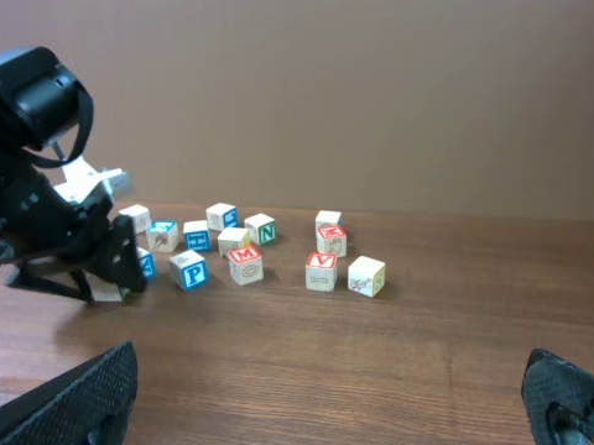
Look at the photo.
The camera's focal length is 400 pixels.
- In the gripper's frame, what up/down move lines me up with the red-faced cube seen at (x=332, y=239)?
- Down: 15.3 cm
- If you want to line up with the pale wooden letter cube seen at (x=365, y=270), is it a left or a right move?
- Right
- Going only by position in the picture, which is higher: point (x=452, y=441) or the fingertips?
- The fingertips
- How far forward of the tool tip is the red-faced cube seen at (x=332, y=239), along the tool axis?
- About 36.7 cm
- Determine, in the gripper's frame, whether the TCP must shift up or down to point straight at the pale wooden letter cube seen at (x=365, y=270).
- Down
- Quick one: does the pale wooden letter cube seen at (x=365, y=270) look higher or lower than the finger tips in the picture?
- Higher
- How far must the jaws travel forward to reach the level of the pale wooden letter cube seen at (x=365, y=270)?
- About 29.5 cm
